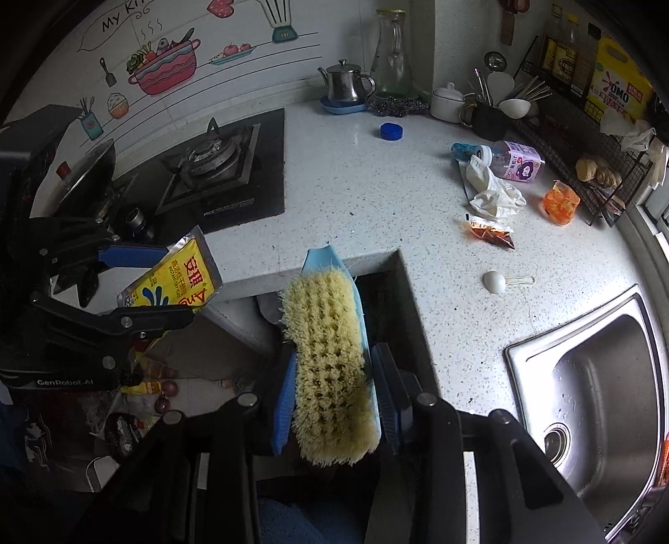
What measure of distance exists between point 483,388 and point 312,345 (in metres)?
0.20

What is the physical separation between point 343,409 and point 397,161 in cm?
39.7

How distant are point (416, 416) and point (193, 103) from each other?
80.5cm

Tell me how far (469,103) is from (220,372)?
110.2cm

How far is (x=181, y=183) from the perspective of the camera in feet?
1.37

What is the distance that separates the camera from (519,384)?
0.20 meters

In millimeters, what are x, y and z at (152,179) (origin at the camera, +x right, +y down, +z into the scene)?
(-447, -257, 464)

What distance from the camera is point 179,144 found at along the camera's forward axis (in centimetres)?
53.3

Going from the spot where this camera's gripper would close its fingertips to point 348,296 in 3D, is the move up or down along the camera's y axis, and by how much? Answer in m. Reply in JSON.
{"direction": "up", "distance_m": 0.032}

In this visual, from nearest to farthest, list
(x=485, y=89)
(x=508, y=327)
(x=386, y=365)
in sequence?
(x=386, y=365) → (x=508, y=327) → (x=485, y=89)

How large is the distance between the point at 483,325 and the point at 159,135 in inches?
35.34

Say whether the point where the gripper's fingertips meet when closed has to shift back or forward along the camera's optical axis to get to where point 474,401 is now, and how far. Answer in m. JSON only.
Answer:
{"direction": "forward", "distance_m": 0.076}

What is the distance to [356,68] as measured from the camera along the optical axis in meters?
0.41

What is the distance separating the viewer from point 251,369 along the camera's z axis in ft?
2.86

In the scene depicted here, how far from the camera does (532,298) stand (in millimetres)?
245

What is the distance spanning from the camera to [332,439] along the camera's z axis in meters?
0.09

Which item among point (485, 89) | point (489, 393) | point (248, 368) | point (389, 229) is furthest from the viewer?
point (248, 368)

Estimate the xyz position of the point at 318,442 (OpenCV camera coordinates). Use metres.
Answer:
(-0.007, 0.064, 0.090)

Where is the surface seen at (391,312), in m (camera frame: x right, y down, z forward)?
(0.097, 0.048, 0.443)

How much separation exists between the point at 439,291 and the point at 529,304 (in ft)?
0.40

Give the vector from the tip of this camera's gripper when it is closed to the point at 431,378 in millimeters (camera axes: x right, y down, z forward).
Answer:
(95, 58, 104)

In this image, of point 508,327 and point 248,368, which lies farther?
point 248,368

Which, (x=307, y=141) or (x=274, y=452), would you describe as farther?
(x=307, y=141)

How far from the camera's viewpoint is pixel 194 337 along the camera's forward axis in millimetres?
519

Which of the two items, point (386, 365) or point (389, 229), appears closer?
point (386, 365)

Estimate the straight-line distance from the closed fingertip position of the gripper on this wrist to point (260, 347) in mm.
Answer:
611

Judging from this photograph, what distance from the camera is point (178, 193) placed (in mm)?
401
